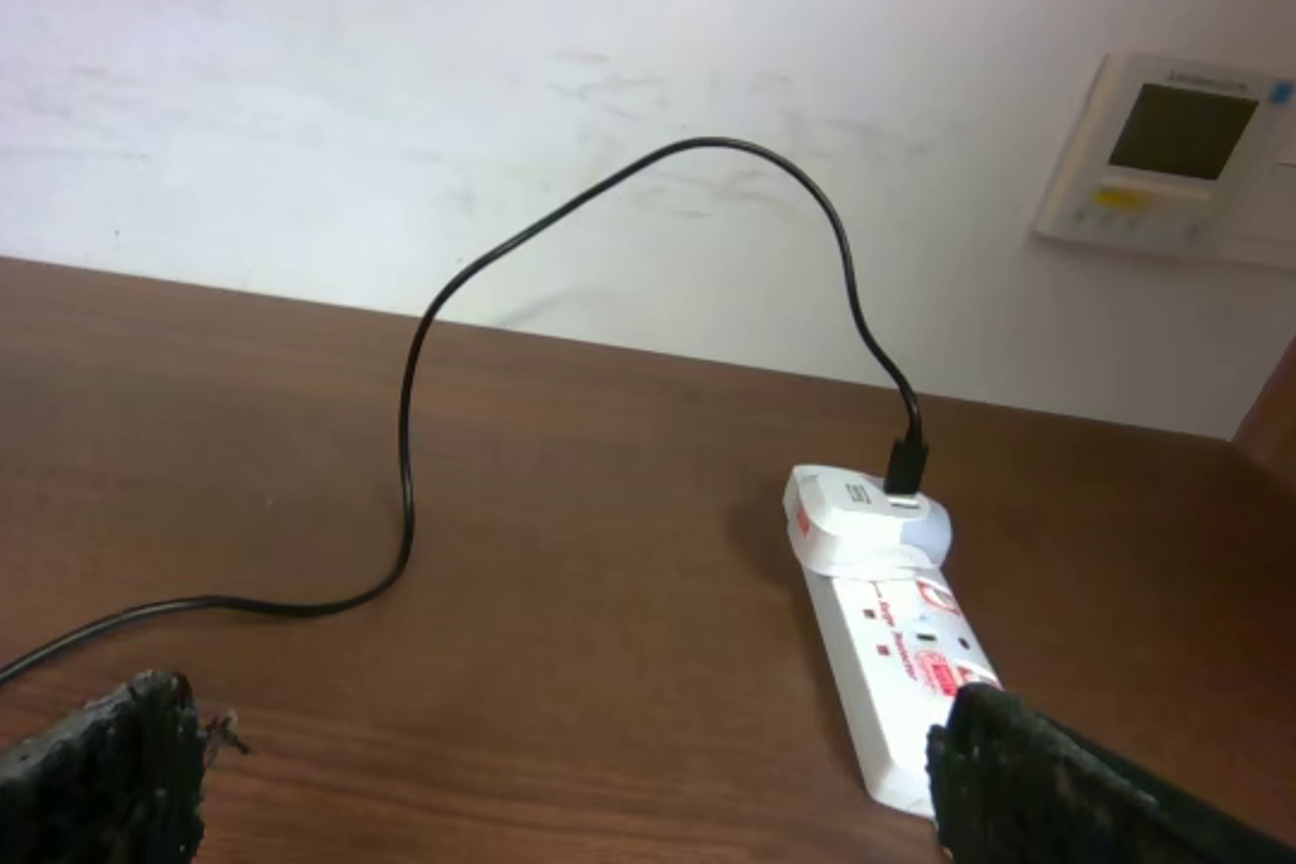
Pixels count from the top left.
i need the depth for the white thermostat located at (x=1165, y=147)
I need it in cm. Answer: Approximately 52.5 centimeters.
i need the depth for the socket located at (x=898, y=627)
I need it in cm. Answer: Approximately 33.6 centimeters.
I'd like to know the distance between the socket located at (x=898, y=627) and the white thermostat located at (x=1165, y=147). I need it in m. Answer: Roughly 0.426 meters.
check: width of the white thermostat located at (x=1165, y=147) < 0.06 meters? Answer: no
